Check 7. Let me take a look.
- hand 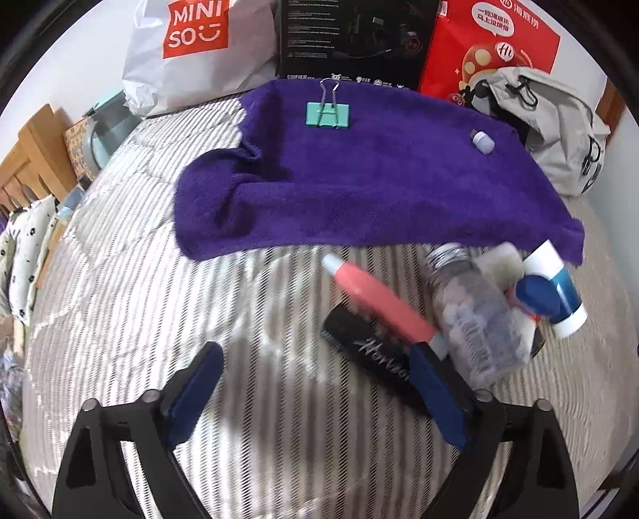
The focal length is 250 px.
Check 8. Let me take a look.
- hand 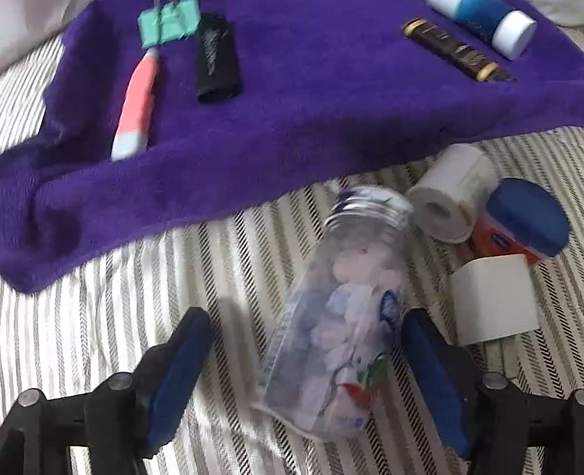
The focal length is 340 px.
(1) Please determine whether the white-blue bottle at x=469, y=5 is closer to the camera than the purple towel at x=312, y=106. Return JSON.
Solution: {"answer": false}
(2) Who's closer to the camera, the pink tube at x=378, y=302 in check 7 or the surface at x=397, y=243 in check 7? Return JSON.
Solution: {"answer": "pink tube at x=378, y=302 in check 7"}
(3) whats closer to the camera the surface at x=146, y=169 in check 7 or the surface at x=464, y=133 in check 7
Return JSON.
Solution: {"answer": "surface at x=146, y=169 in check 7"}
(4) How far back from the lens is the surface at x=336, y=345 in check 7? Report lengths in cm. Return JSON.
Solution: {"answer_cm": 12.2}
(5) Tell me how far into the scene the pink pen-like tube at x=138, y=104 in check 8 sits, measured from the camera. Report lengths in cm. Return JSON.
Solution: {"answer_cm": 15.6}
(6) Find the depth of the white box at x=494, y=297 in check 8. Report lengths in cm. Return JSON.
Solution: {"answer_cm": 9.8}
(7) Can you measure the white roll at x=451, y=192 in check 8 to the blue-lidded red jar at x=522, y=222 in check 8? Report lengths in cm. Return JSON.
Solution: {"answer_cm": 2.9}
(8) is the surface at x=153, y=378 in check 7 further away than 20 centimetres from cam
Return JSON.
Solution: {"answer": false}
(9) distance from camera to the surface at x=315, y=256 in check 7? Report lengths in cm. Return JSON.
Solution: {"answer_cm": 15.1}
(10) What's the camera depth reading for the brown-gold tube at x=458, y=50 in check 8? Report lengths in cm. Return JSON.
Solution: {"answer_cm": 16.5}
